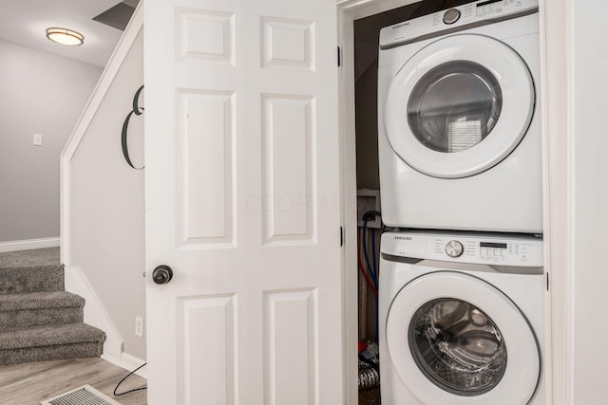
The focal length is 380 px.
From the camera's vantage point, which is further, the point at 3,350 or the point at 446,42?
the point at 3,350

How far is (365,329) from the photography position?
96.7 inches

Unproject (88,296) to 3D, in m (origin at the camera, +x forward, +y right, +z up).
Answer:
(2.54, -1.45, -0.63)

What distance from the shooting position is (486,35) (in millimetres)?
1440

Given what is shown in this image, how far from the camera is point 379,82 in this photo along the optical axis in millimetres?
1708

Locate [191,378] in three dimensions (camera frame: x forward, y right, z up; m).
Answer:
(1.43, -0.43, -0.67)

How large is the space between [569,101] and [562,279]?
0.52 metres

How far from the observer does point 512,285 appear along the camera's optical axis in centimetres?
135

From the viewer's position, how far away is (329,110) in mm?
1517

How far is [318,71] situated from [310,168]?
0.39m

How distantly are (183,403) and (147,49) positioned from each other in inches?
52.6

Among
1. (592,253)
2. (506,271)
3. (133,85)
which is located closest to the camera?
(592,253)

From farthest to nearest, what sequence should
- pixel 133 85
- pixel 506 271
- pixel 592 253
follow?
pixel 133 85, pixel 506 271, pixel 592 253

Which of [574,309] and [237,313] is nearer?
[574,309]

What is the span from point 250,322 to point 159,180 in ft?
2.10

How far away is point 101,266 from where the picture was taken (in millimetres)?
2445

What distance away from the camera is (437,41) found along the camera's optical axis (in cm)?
153

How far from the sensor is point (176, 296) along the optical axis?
1.41m

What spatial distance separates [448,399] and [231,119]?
4.46 feet

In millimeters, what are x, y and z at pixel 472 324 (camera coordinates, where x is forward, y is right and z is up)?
(1512, 676, -491)

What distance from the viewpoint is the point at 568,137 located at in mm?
1073

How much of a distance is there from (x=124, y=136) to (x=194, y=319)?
54.9 inches

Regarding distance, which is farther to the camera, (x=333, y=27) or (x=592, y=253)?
(x=333, y=27)
